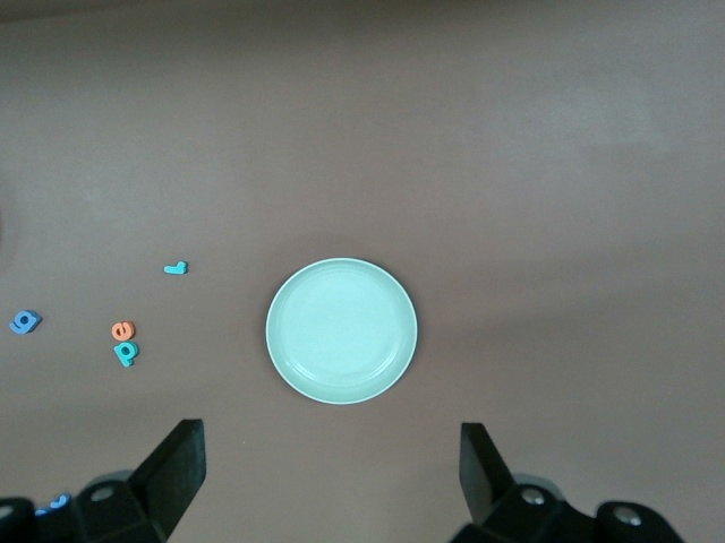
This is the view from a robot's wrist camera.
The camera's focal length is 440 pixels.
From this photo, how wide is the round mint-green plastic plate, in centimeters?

19.7 cm

